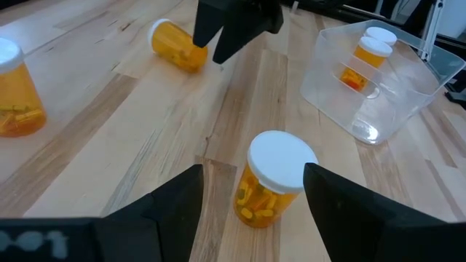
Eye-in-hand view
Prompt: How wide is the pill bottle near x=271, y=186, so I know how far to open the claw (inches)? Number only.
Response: 1.4

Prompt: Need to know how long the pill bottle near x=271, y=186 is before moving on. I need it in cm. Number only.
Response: 7.8

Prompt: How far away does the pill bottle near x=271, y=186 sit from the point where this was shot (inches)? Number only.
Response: 5.6

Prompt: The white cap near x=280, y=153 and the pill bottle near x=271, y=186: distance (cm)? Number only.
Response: 2.5

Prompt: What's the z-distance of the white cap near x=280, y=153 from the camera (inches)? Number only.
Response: 6.1

